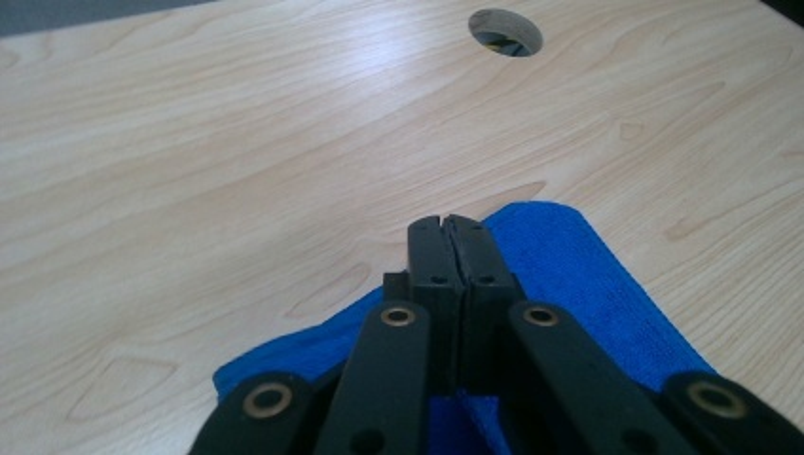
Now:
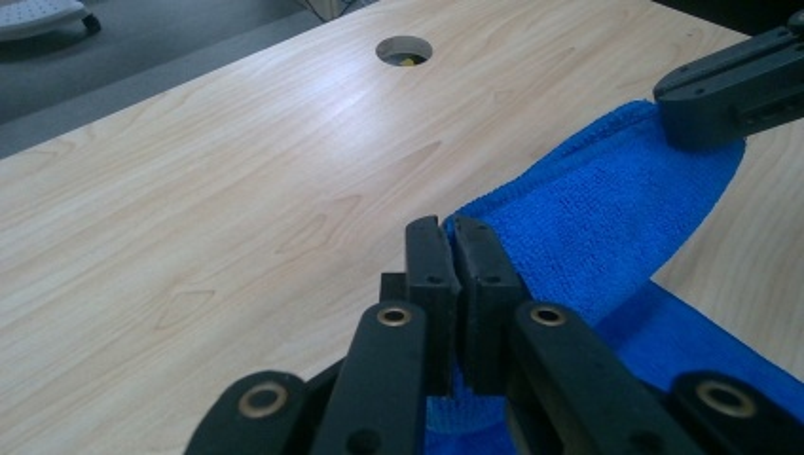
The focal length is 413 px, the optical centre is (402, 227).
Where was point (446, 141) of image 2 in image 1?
[553, 183]
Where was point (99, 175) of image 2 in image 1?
[42, 117]
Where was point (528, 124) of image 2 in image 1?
[664, 182]
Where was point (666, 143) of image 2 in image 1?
moved
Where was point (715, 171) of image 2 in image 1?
moved
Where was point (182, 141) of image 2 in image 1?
[180, 92]
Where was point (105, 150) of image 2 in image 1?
[61, 79]
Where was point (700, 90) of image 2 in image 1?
moved
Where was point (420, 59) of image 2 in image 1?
[520, 49]
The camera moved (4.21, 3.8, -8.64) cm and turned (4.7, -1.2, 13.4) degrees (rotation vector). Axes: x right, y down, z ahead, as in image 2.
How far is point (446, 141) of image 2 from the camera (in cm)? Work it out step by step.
Match in image 1: (553, 183)
Lens distortion: small
Without the rotation = (553, 183) rotated by (-4.7, 1.2, -13.4) degrees = (551, 182)
Shift in x = 551 − 446 = 105 px
Pixels from centre = 551 − 402 = 149 px
Depth = (focal length × move right − pixels from centre × move ahead) / shift = (413 × 4.21 − 149 × (-8.64)) / 105 = (1738.73 − (-1287.36)) / 105 = 3026.09 / 105 = 28.8 cm
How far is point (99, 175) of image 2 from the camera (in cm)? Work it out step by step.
Match in image 1: (42, 117)
Lens distortion: small
Without the rotation = (42, 117) rotated by (-4.7, 1.2, -13.4) degrees = (49, 236)
Shift in y = 236 − 175 = 61 px
Pixels from centre = 236 − 227 = 9 px
Depth = (focal length × move down − pixels from centre × move ahead) / shift = (413 × 3.8 − 9 × (-8.64)) / 61 = (1569.4 − (-77.76)) / 61 = 1647.16 / 61 = 27.0 cm
